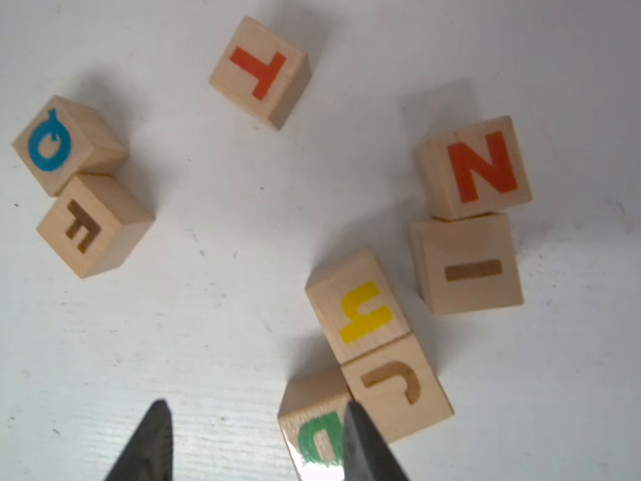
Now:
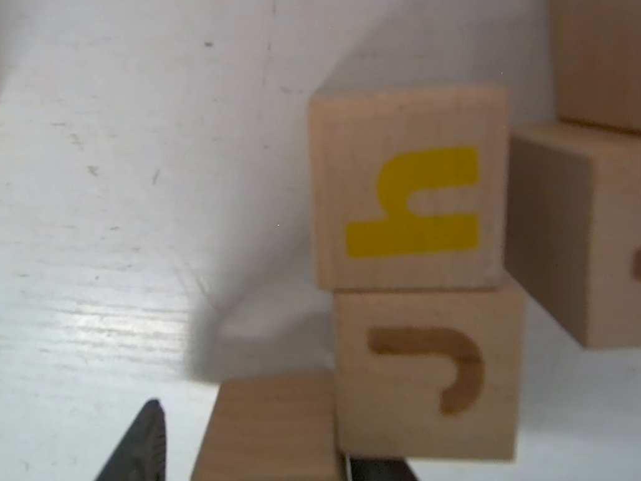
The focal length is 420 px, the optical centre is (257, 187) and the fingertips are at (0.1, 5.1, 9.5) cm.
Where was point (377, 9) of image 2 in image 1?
[341, 170]
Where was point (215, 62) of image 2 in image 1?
[265, 196]
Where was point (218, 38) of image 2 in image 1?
[266, 185]
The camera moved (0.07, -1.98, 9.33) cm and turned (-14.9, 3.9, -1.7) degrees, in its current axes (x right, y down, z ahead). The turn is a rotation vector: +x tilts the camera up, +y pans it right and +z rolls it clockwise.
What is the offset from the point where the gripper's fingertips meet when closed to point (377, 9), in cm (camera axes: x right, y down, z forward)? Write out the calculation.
Same point in image 1: (341, 170)
Lens distortion: small
With the camera's turn undone = (341, 170) rotated by (14.9, -3.9, 1.7) degrees = (317, 60)
Disparity in x = 317 - 377 = -60 px
Pixels from centre = 317 - 257 = 60 px
Depth = (focal length · move right - pixels from centre · move ahead) / disparity = (420 · 0.07 - 60 · 9.33) / (-60) = (29.4 - 559.8) / (-60) = -530.4 / (-60) = 8.8 cm
Right of the camera ≈ 2.5 cm
Down from the camera ≈ -3.5 cm
Offset = (right, down, depth) - fingertips = (2.5, -3.5, 8.8) - (0.1, 5.1, 9.5) = (2.4, -8.6, -0.7) cm
Would the fingertips close on that exact spot? no
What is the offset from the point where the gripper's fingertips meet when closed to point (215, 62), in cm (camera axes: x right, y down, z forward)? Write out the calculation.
Same point in image 1: (265, 196)
Lens distortion: small, but non-square pixels can throw off triangulation
Depth by eye ≈ 9.3 cm
Right of the camera ≈ -0.9 cm
Down from the camera ≈ -2.6 cm
Offset = (right, down, depth) - fingertips = (-0.9, -2.6, 9.3) - (0.1, 5.1, 9.5) = (-1.0, -7.7, -0.2) cm
Would the fingertips close on that exact spot? no
